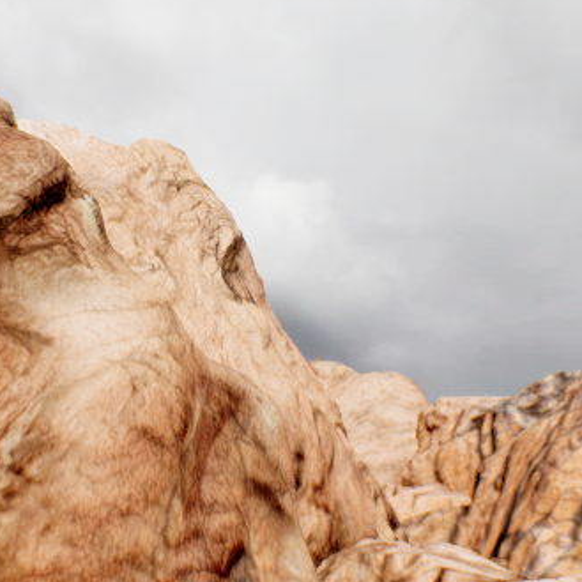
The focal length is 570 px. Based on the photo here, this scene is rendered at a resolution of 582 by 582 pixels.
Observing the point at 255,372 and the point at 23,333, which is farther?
the point at 255,372

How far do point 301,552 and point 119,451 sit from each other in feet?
18.7

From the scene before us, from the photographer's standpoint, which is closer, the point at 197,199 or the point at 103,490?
the point at 103,490

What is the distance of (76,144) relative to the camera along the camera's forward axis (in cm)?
2225

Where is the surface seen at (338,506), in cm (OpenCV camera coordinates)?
(114, 599, 1705)

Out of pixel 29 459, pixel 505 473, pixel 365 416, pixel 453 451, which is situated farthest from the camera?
pixel 365 416

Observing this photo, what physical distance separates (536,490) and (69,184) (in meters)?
21.7

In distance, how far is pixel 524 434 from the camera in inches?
1253

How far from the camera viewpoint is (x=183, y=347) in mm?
11252

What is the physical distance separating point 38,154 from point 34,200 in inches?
47.7

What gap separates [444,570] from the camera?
11867 millimetres

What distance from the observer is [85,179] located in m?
20.2

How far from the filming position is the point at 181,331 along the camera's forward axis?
1153 centimetres

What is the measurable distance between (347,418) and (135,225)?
42.0 meters

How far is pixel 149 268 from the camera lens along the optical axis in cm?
1797

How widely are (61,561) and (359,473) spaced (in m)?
12.5

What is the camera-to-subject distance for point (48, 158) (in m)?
11.6

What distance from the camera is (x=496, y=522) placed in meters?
28.0

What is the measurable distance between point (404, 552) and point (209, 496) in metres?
4.79

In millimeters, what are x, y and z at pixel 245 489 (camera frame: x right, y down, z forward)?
(-1086, 4120, 12347)

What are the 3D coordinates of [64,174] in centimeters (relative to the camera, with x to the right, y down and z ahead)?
(-508, -262, 1180)

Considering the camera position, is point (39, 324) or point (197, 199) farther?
point (197, 199)

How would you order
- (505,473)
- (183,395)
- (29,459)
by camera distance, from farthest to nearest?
(505,473) > (183,395) > (29,459)
